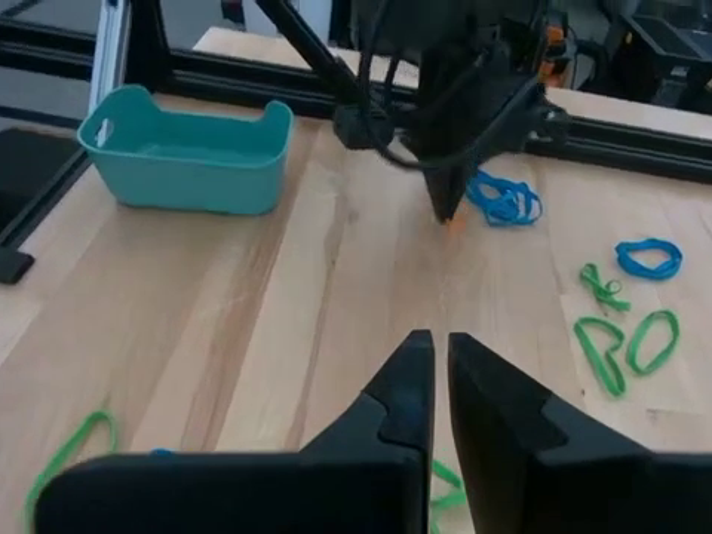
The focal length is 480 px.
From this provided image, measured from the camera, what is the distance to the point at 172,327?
13.21 inches

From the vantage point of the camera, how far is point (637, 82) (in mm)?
1976

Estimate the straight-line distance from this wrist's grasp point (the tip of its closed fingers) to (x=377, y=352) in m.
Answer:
0.230

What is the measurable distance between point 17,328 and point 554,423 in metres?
0.359

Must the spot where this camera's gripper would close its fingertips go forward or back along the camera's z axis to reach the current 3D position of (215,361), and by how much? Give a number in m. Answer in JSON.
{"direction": "forward", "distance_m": 0.212}

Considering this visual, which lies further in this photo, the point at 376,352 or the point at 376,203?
the point at 376,203

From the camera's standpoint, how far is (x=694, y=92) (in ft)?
5.937

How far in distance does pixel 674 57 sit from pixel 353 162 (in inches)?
76.69

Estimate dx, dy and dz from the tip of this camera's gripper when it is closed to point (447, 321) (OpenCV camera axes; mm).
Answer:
(49, 22, 250)

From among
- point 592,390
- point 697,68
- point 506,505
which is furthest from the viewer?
point 697,68

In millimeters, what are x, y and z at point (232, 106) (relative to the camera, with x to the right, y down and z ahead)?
(-133, -174, 532)

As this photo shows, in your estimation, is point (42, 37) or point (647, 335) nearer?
point (647, 335)

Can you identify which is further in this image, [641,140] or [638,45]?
[638,45]

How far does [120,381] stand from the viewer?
30.5cm

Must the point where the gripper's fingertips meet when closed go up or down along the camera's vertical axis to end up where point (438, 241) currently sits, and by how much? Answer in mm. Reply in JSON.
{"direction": "up", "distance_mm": 42}

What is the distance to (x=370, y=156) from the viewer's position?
1.627ft

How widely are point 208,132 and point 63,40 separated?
0.233 metres

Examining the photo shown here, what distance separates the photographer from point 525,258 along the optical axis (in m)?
0.412

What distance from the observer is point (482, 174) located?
485 millimetres

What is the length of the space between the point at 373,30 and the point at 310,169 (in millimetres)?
207

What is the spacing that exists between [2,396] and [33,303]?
70 millimetres

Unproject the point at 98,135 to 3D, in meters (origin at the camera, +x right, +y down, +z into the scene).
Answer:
(-0.202, -0.104, 0.396)

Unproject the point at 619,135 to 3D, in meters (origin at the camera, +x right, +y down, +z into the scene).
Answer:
(0.313, -0.156, 0.543)

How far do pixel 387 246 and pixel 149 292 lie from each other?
185mm

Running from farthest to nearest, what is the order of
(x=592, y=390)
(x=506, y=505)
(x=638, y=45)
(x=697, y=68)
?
(x=638, y=45) → (x=697, y=68) → (x=592, y=390) → (x=506, y=505)

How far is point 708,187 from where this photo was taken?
20.55 inches

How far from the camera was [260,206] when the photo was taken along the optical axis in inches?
16.03
